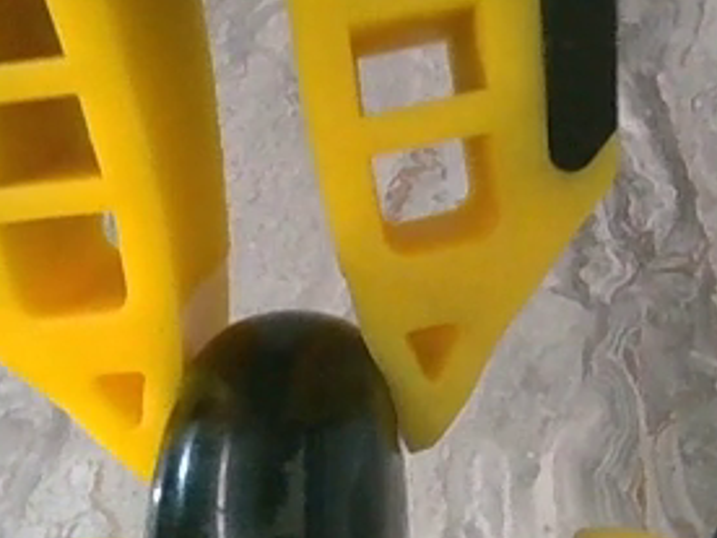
In the actual world, the spot at pixel 692,440 is how far from the spot at pixel 559,435?
A. 48mm B. 135mm C. 226mm D. 81mm
A. 48mm
Say the depth of the spot at pixel 271,136.
A. 244mm B. 841mm C. 453mm
C. 453mm
Where along the depth axis is the spot at pixel 549,518, counting from the camera?
A. 353mm B. 89mm C. 178mm D. 703mm
A. 353mm
At what distance from the camera does the spot at pixel 79,362 appear?
A. 93mm B. 182mm
A. 93mm
How far away from the viewer does the spot at pixel 458,263 sit?
A. 89mm B. 136mm
A. 89mm
